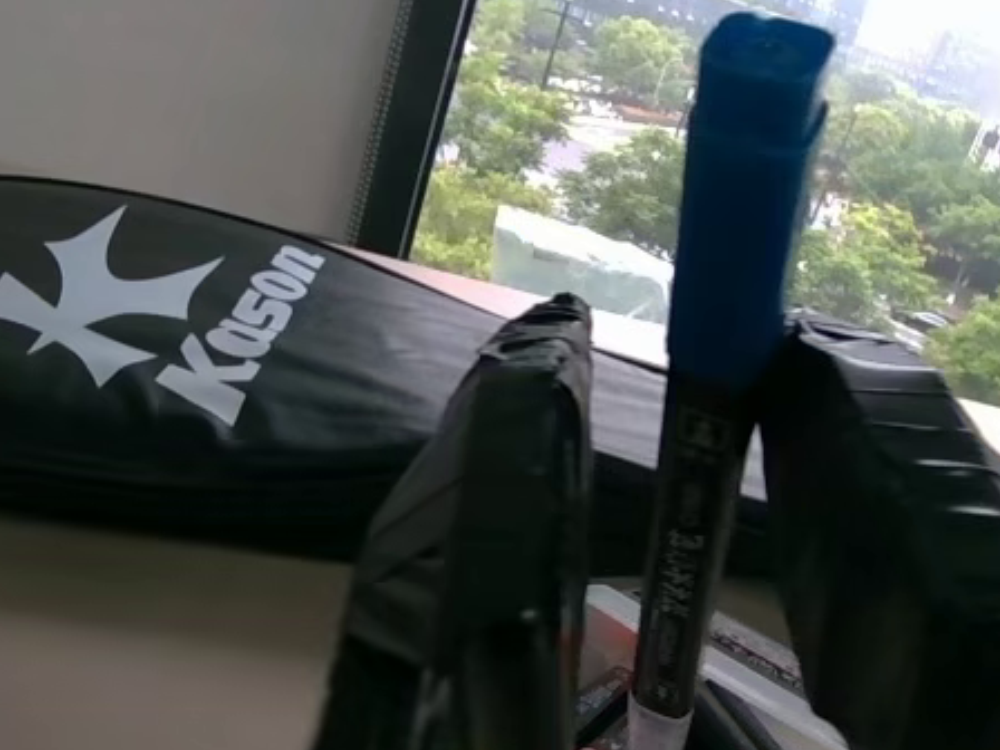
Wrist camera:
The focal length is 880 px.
- approx. length of the blue cap: 4 centimeters
- the blue cap width estimate: 1 centimeter
